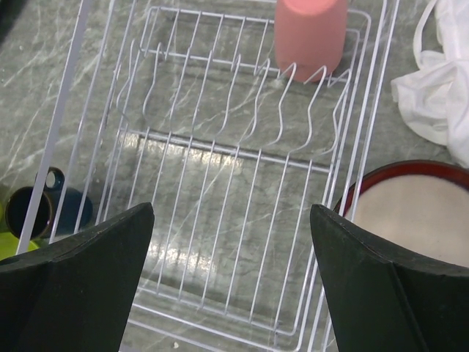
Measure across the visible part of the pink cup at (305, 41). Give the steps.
Physical span ≈ 6.9 cm
Edge pixels: (275, 41), (344, 41)
Span in the image = 344 - 275 = 69 px
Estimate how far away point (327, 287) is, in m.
0.118
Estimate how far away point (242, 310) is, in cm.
35.7
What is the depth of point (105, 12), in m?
0.429
